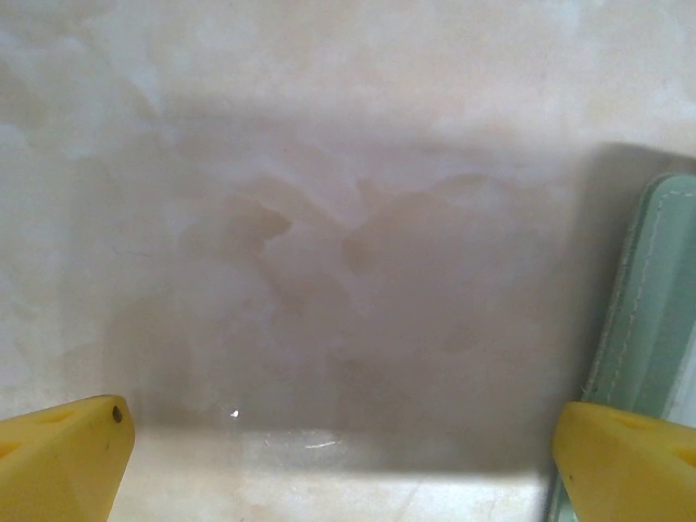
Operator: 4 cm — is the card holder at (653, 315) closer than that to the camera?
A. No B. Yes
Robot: A. No
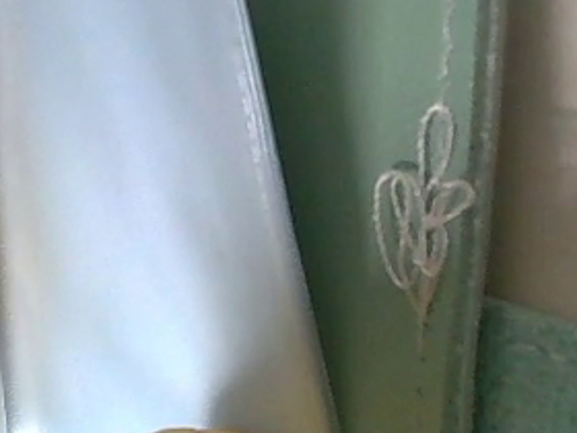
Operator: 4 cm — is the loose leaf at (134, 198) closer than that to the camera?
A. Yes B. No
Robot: B. No
